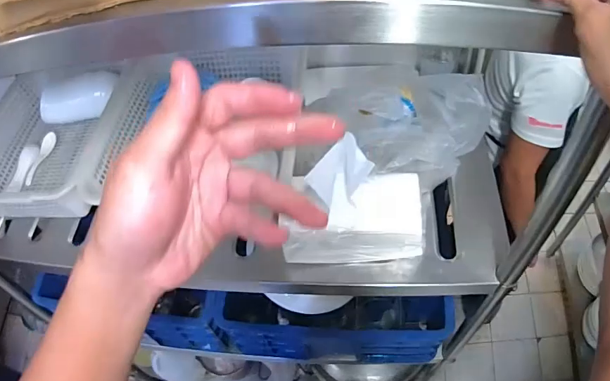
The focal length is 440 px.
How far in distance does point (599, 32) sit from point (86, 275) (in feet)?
1.13

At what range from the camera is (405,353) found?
0.94 metres

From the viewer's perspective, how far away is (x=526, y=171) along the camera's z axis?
0.82m

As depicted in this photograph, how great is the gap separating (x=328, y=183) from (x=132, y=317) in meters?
0.35

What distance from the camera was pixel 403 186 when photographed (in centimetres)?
62.1

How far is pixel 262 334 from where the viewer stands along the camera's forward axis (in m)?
0.90

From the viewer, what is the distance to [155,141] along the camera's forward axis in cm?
19.9

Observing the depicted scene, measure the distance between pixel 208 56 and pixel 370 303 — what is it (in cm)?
66.4

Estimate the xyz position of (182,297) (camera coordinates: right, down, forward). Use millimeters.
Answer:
(-287, 251, 971)

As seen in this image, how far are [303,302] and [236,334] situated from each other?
18.2cm

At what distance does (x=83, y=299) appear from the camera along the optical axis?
0.744 ft

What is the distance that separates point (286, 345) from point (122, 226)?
80.0 cm

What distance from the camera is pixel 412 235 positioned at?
601mm

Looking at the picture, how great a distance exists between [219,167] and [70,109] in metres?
0.79

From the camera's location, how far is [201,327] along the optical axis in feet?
2.92

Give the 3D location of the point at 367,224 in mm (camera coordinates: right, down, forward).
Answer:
(86, 46, 592)

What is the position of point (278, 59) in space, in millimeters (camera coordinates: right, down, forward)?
(-55, -272, 872)

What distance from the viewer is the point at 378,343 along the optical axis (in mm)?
890
